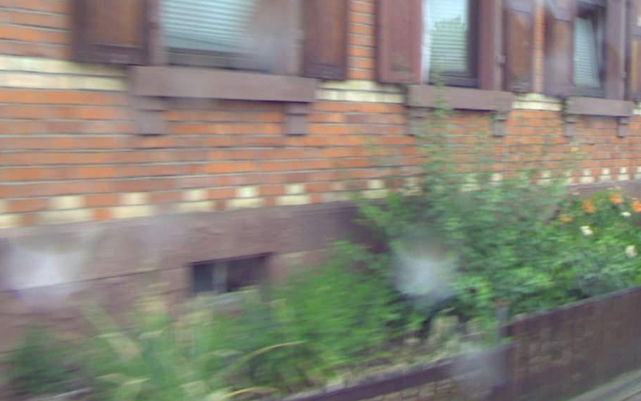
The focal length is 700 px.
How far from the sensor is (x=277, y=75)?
15.0ft

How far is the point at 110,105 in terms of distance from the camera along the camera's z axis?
399cm

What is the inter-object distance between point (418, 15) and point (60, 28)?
9.04 ft

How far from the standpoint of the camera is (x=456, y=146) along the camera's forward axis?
206 inches

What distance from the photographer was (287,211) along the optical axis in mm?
4748

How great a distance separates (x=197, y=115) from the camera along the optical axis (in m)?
4.31

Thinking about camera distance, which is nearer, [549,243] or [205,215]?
[205,215]

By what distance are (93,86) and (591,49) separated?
5791 millimetres

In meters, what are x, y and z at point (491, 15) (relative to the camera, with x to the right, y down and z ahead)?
(1.52, -1.58, 6.13)

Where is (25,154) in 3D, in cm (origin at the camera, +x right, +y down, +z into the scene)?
(-154, -23, 371)

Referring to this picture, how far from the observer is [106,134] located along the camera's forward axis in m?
3.97

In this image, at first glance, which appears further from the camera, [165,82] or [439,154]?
[439,154]

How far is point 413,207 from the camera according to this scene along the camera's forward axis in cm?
543

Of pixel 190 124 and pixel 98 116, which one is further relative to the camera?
pixel 190 124

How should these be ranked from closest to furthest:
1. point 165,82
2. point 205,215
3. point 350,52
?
point 165,82, point 205,215, point 350,52

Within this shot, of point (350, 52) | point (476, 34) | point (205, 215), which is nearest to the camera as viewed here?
point (205, 215)

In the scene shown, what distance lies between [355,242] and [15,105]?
94.8 inches

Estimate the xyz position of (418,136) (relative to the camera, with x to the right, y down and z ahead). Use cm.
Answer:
(71, -45, 508)

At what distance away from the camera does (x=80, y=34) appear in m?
3.77

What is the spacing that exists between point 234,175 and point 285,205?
469mm

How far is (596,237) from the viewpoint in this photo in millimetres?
5225

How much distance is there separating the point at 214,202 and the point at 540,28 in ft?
12.5

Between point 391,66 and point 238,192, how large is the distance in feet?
5.15
